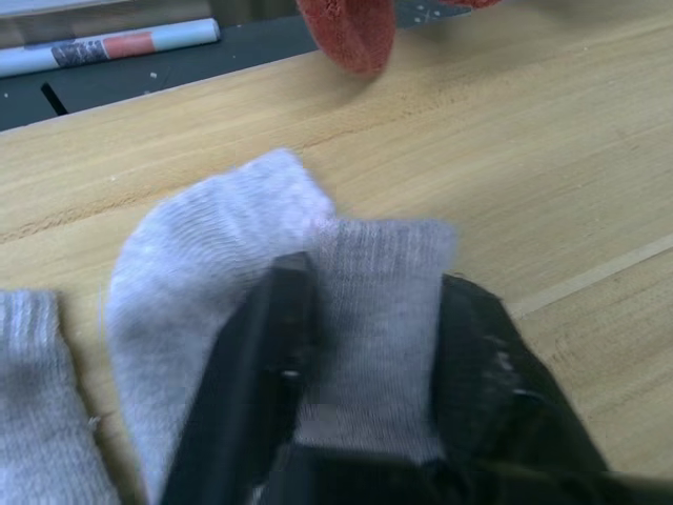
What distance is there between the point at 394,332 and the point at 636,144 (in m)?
0.121

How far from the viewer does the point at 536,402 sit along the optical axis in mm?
63

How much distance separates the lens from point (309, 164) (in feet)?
0.437

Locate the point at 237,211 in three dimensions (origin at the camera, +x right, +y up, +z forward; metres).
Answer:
(-0.025, 0.011, 0.113)

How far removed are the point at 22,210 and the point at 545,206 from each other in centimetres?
15.8

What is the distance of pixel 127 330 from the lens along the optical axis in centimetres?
9.5

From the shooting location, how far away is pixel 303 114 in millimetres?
141

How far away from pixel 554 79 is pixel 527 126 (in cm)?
2.9

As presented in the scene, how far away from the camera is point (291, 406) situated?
0.067 metres

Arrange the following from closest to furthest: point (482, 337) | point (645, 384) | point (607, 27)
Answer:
point (482, 337) < point (645, 384) < point (607, 27)

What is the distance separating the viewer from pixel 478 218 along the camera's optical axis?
0.419 feet

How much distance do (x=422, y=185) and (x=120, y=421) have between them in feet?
0.342

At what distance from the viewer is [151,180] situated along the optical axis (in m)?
0.127

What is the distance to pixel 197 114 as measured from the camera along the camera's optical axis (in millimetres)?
140

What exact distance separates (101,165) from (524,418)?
0.132 meters

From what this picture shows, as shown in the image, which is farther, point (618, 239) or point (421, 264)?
point (618, 239)

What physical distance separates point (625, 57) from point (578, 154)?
58 millimetres

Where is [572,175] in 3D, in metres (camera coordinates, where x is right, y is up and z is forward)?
(0.080, 0.026, 0.136)

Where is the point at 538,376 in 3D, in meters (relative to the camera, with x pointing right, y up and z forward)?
(0.034, -0.020, 0.067)

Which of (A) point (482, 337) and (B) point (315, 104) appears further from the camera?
(B) point (315, 104)

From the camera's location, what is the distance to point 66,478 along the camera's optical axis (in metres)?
0.080

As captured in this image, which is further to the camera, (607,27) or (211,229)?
(607,27)

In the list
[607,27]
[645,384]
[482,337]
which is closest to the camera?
[482,337]
